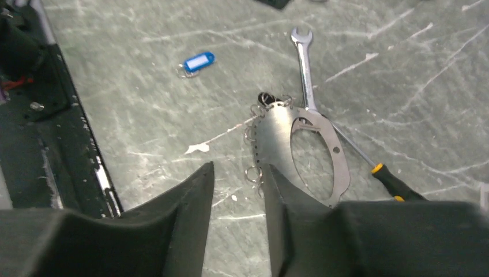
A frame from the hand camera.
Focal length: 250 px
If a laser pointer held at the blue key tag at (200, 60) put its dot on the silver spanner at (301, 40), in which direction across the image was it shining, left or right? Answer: Right
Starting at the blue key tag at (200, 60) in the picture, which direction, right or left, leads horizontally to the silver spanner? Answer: Right
